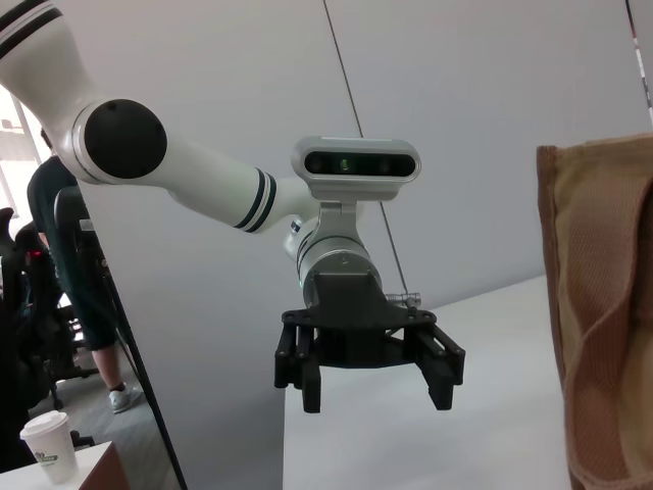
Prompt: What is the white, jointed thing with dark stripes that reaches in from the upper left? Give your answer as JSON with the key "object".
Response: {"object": "robot arm"}

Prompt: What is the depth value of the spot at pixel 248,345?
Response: About 88.3 centimeters.

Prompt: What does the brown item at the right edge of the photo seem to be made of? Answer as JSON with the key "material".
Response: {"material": "fabric"}

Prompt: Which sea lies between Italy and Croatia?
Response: The Adriatic Sea lies between Italy and Croatia.

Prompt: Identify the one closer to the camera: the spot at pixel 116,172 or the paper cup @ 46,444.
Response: The spot at pixel 116,172.

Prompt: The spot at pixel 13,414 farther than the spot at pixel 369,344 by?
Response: About 207.9 centimeters.

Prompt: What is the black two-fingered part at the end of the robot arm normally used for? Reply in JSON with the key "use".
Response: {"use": "gripping and picking up objects"}

